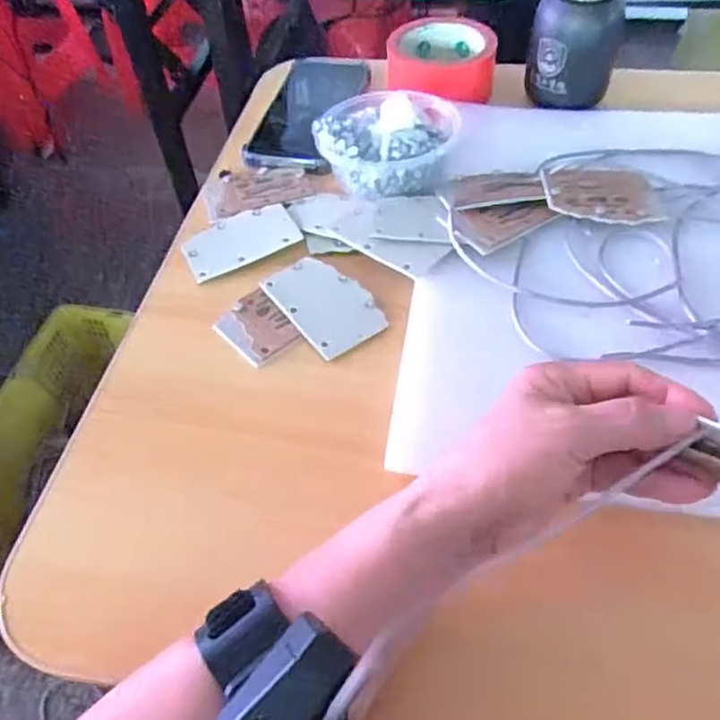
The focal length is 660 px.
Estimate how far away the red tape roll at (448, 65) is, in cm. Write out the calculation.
Edges: (386, 58), (496, 58)
Physical size ≈ 10.2 cm
Apparent size = 496 − 386 = 110 px
Depth = focal length × physical size ÷ apparent size = 660 × 10.2 ÷ 110 = 61.2 cm
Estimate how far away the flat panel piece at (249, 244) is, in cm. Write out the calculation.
Edges: (187, 263), (292, 218)
Physical size ≈ 8.6 cm
Apparent size = √((292 − 187)² + (263 − 218)²) = 114 px
Depth = focal length × physical size ÷ apparent size = 660 × 8.6 ÷ 114 = 49.8 cm
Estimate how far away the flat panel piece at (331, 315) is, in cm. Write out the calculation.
Edges: (292, 264), (361, 344)
Physical size ≈ 7.2 cm
Apparent size = √((361 − 292)² + (344 − 264)²) = 106 px
Depth = focal length × physical size ÷ apparent size = 660 × 7.2 ÷ 106 = 44.8 cm
